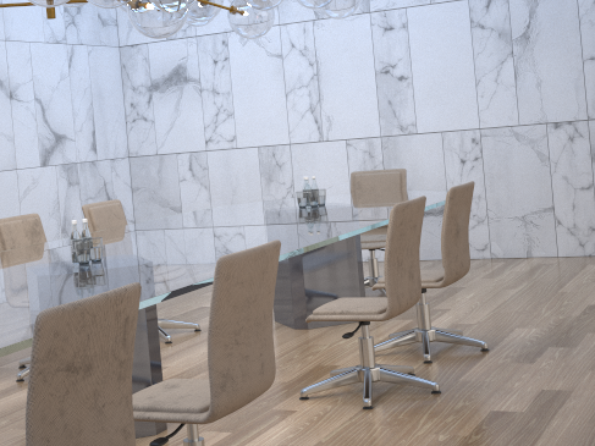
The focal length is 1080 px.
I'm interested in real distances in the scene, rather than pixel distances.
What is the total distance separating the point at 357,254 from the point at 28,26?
4.66 m

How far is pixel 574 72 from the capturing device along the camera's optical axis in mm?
10060

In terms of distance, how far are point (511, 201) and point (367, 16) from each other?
7.56 feet

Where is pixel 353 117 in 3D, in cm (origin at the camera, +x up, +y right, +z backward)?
(107, 57, -1098)

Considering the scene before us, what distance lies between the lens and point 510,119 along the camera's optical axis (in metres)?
10.4

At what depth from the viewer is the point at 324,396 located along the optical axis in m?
5.77

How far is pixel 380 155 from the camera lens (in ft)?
35.8

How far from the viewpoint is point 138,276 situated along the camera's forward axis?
4.63 meters

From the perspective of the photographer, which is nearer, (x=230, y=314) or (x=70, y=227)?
(x=230, y=314)

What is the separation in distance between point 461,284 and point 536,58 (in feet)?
8.01

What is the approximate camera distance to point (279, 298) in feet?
26.1

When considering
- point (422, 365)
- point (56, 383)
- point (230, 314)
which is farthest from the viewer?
point (422, 365)

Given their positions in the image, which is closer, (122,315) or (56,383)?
(56,383)

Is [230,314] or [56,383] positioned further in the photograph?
[230,314]

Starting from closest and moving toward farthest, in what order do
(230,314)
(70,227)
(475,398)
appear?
(230,314)
(475,398)
(70,227)

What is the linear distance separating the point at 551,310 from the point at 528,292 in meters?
0.83

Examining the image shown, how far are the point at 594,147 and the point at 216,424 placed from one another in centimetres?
587

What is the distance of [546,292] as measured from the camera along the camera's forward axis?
843 cm

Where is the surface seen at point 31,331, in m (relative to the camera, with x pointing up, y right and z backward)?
(-0.35, -0.85, -3.45)

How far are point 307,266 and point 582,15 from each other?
4.08 m

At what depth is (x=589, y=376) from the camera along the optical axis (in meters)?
5.77

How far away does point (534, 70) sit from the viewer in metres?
10.2

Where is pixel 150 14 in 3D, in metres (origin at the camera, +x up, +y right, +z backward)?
(0.93, -0.65, -4.76)
